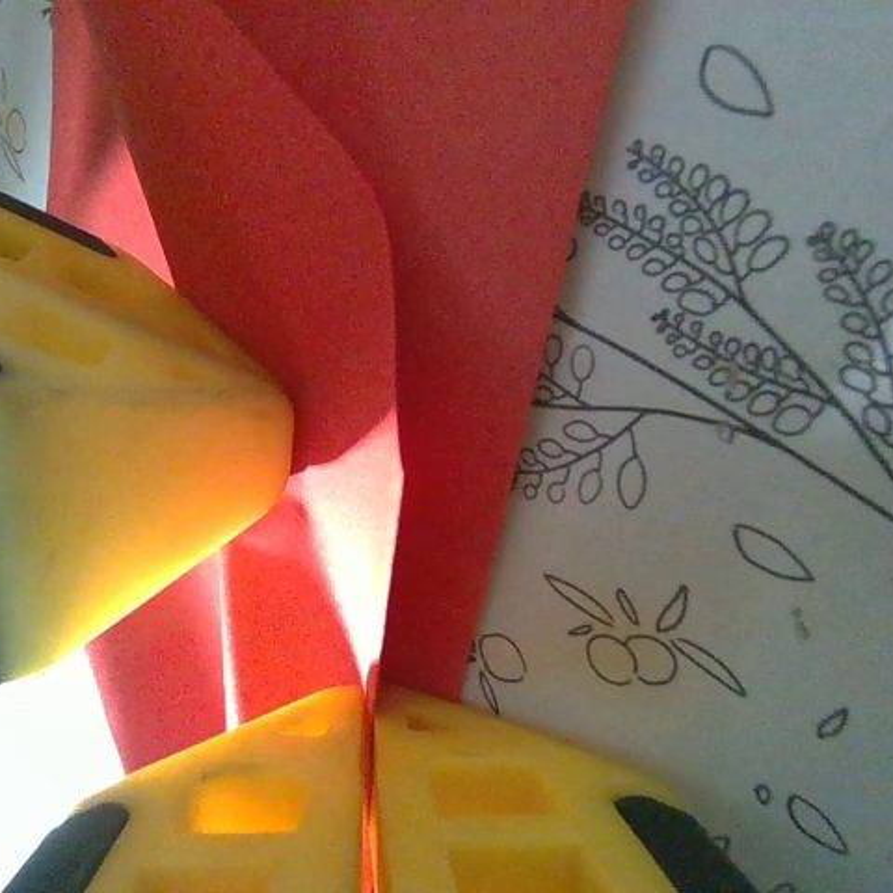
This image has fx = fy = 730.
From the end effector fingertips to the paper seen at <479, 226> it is 6 centimeters.
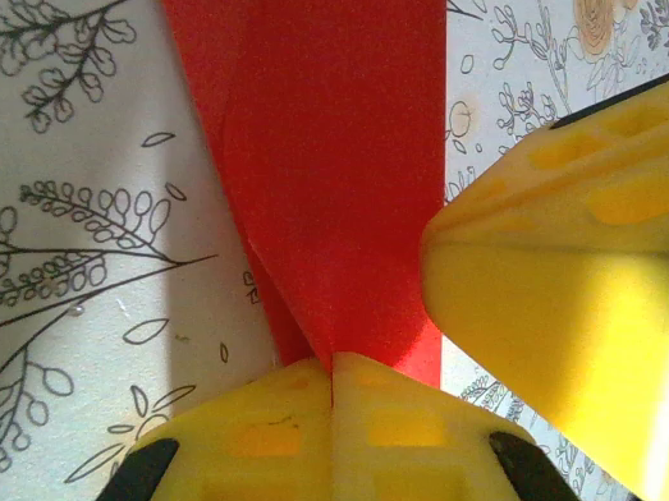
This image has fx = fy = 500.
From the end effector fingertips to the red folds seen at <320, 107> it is 5 centimeters.
